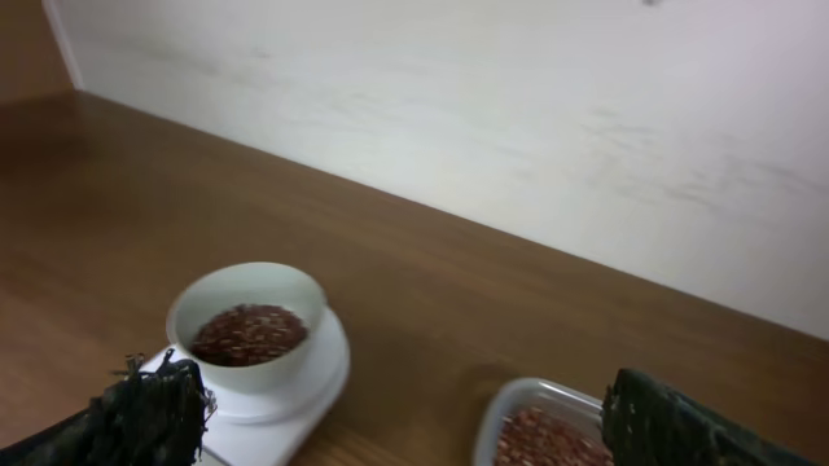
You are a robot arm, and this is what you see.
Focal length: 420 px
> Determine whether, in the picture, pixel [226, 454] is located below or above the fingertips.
In the picture, pixel [226, 454] is below the fingertips.
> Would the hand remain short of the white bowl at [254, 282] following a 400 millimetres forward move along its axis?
no
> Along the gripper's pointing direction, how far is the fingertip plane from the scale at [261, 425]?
Around 164 millimetres forward.
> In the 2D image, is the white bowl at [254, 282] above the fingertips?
Yes.
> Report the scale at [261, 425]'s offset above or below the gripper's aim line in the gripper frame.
Around 204 millimetres down, I think.
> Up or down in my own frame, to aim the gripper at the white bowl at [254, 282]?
It's down in the gripper's frame.
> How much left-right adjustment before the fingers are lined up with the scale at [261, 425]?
About 119 millimetres left, I think.
